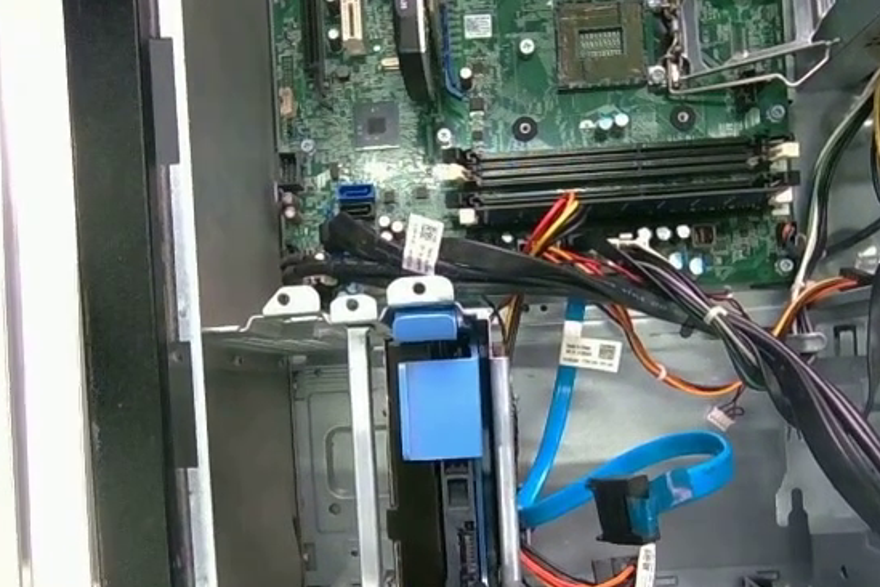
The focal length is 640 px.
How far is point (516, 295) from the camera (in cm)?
25.7
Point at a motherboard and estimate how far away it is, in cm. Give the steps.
Location: (459, 109)
Edge pixels: (278, 140), (787, 140)
Apparent span = 787 − 278 = 509 px
Actual span ≈ 23.9 cm
Depth = focal length × actual span / apparent span = 640 × 23.9 / 509 = 30.1 cm
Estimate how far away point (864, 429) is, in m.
0.216
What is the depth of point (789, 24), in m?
0.291
